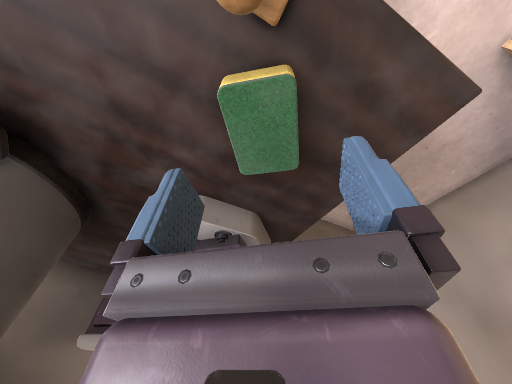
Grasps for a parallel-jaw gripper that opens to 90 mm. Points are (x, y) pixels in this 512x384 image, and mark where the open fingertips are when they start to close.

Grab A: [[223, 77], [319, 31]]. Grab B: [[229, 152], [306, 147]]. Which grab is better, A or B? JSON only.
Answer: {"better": "B", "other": "finger_hits_object"}

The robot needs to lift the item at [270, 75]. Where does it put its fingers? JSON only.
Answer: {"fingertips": [[222, 128], [306, 115]]}

